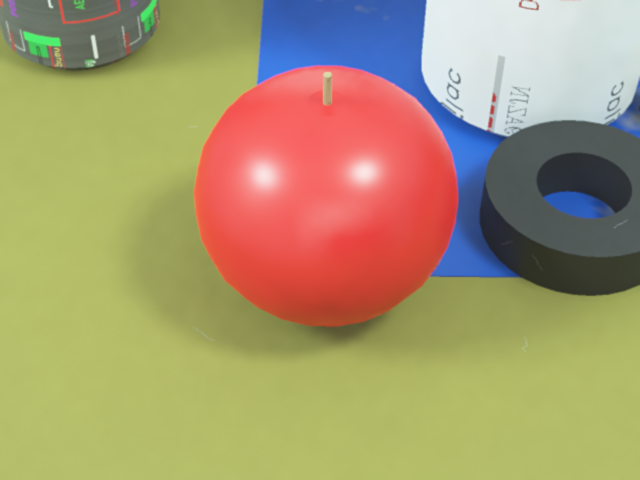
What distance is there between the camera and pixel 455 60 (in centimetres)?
41.5

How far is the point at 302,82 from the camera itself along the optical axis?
1.106 feet

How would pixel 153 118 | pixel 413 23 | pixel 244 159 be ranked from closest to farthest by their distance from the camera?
pixel 244 159, pixel 153 118, pixel 413 23

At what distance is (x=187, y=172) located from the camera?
0.418 metres

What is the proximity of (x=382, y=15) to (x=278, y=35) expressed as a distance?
0.150ft

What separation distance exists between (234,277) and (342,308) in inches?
1.31

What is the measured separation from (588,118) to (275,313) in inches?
5.89

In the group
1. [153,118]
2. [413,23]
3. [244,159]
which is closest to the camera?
[244,159]

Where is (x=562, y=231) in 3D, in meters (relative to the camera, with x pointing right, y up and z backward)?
(0.079, 0.003, -0.371)

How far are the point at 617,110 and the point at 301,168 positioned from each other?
16.2 centimetres

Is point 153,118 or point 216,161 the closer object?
point 216,161

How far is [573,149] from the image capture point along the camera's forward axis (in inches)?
15.69

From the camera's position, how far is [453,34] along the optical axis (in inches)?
16.12

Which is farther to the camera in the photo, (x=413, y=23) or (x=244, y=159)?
(x=413, y=23)

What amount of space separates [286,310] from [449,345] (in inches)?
2.29

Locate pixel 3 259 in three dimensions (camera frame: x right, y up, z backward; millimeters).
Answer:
(-107, -7, -388)

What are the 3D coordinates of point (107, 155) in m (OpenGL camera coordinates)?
(-0.079, 0.031, -0.424)

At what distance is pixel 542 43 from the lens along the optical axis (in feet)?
1.281

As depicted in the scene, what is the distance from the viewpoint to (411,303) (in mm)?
376

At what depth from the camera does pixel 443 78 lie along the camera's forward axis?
1.400 feet

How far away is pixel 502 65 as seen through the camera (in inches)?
15.82

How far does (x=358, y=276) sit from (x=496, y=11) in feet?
0.390

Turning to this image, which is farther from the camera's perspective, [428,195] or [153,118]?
[153,118]
